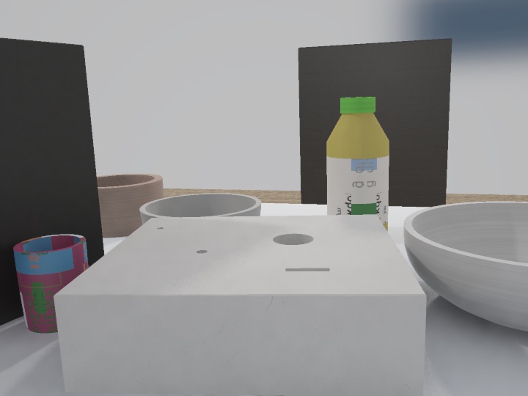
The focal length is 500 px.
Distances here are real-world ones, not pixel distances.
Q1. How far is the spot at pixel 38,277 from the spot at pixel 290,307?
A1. 151 millimetres.

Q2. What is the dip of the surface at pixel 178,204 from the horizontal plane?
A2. 83 degrees.

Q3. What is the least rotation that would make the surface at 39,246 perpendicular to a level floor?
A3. 0 degrees.

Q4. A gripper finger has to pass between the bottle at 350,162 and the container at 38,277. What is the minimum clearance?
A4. 217 millimetres.

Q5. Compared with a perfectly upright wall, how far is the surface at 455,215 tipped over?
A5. 4 degrees.

